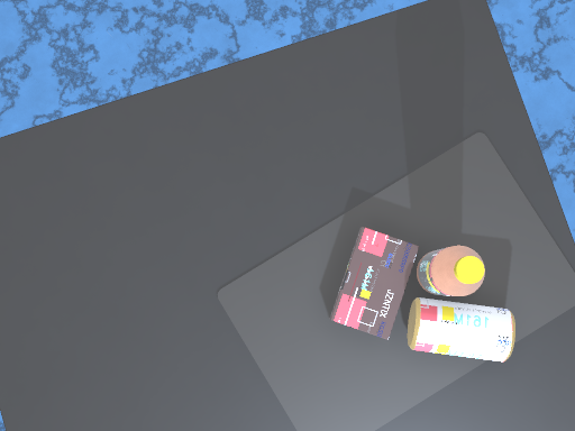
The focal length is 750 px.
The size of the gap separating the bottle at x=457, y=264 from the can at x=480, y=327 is 6 mm.
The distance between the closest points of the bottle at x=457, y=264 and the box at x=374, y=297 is 9 mm.
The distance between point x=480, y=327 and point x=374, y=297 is 134 mm.
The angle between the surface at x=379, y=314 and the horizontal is 0°.
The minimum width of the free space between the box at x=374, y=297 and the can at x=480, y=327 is 14 mm.
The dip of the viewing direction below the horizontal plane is 85°.
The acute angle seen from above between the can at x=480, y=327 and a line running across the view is 7°.
